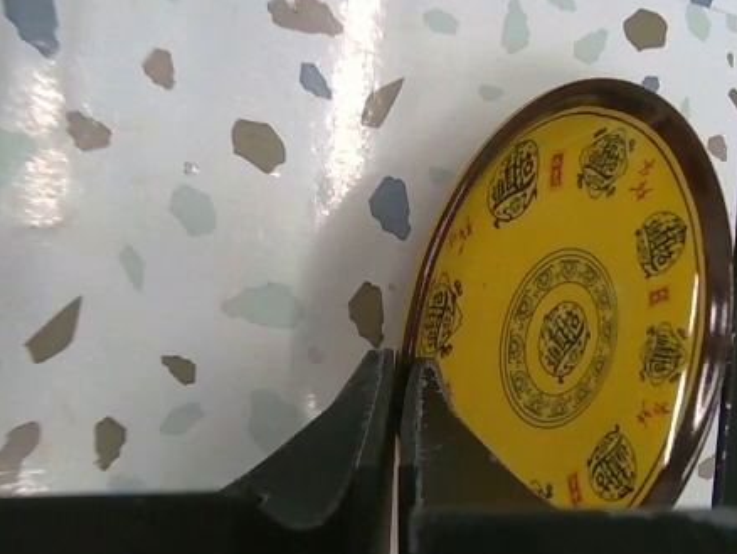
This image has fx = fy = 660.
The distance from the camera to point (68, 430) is 17.5 cm.
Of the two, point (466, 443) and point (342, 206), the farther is point (342, 206).
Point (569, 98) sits 17.2 cm from the camera.
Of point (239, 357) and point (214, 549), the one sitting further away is point (239, 357).
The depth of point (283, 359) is 19.0 cm.
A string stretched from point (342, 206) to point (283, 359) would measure 4.7 cm.
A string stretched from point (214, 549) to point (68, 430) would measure 15.9 cm.
